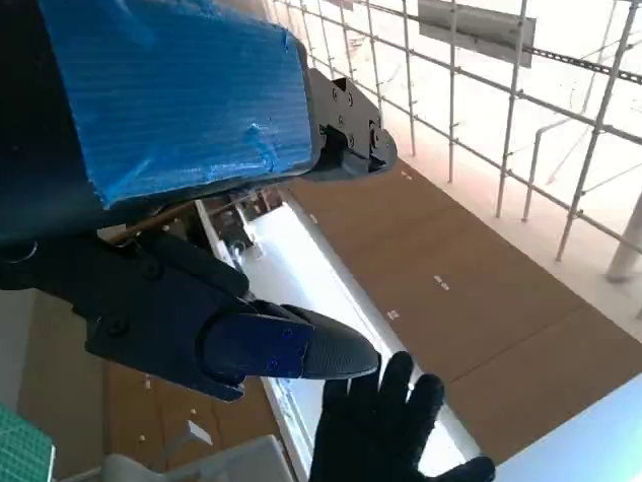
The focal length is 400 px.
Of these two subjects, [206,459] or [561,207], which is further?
[561,207]

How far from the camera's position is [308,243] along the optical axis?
2.984 metres

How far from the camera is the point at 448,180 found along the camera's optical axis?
10.003 feet

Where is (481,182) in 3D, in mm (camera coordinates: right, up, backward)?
(1184, 435, -2939)

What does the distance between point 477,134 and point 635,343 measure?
1.736m

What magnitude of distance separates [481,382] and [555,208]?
1421 millimetres

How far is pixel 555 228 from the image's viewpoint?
2.476 m

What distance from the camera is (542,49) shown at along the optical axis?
2.219m

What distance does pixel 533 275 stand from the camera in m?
2.057

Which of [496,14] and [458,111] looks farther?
[458,111]

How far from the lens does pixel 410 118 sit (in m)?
3.438

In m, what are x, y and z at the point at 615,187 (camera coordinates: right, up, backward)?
(1.667, 0.305, -2.241)

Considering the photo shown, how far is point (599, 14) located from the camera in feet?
6.400

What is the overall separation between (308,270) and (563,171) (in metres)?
1.758

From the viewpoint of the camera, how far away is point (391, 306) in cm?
214.1

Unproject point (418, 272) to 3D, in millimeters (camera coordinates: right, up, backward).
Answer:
(549, -178, -2249)

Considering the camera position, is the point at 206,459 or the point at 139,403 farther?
the point at 139,403

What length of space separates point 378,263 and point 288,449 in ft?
3.672

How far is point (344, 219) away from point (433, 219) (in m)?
0.582

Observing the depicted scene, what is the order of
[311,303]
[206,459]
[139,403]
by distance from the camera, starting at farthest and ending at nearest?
1. [311,303]
2. [139,403]
3. [206,459]

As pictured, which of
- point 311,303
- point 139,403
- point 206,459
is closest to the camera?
point 206,459

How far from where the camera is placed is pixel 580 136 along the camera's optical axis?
2.279 meters

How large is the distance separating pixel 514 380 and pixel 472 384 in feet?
0.588
